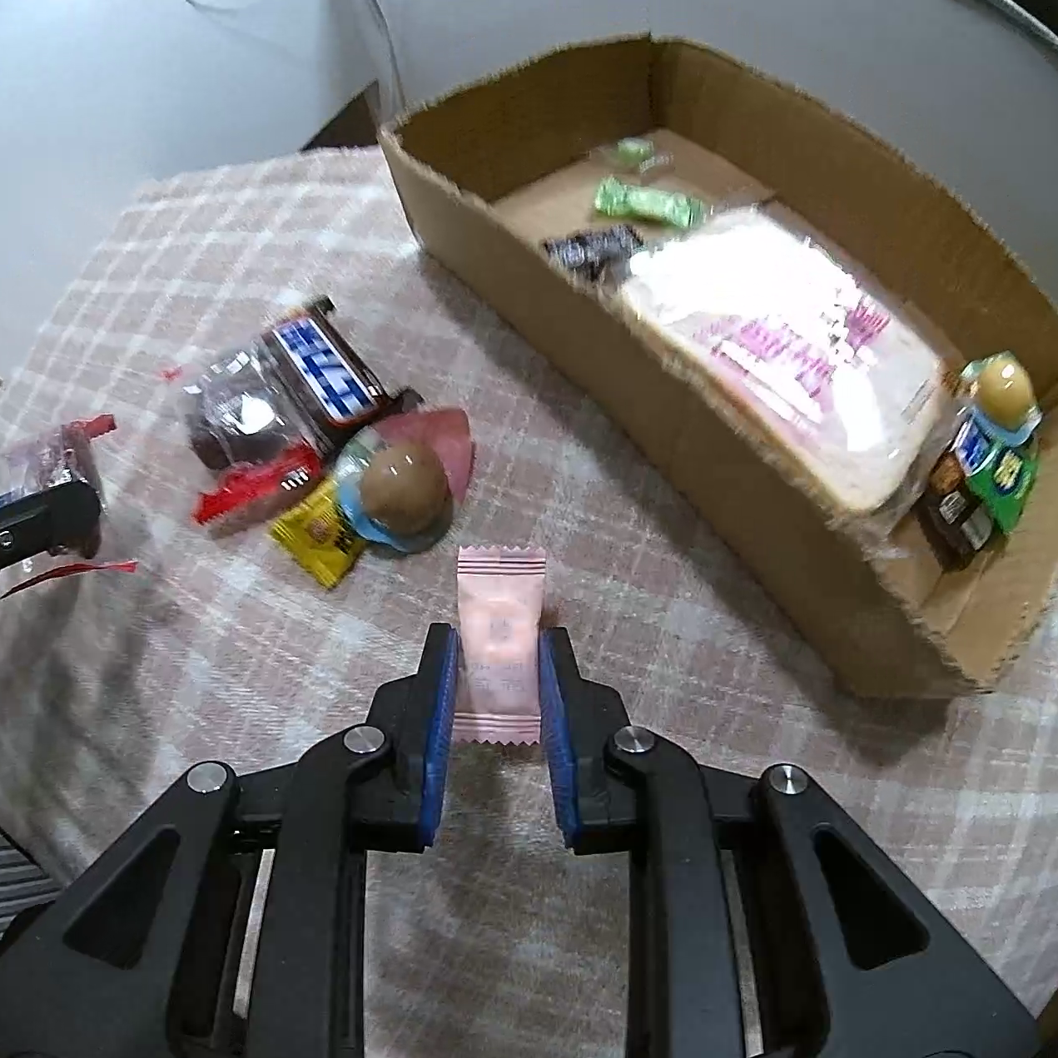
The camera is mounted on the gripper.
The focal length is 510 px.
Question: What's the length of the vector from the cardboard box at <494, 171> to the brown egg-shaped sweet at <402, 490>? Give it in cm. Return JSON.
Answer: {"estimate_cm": 15.1}

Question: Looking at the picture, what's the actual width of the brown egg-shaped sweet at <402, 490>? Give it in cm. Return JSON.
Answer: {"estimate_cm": 2.7}

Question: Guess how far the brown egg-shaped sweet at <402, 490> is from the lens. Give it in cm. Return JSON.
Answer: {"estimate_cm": 14.9}

